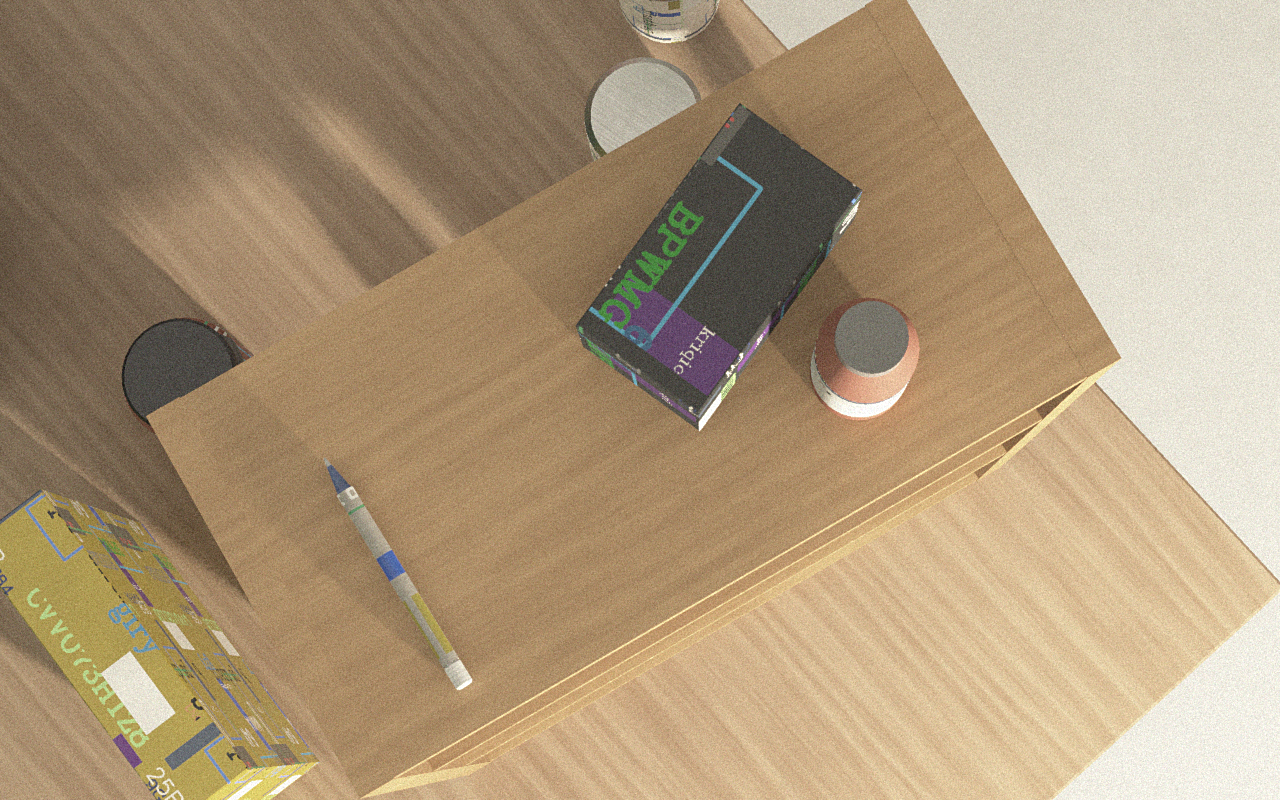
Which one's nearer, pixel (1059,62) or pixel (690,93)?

Pixel (690,93).

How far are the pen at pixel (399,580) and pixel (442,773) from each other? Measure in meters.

Approx. 0.30 meters.

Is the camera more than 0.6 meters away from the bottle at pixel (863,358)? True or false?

True.

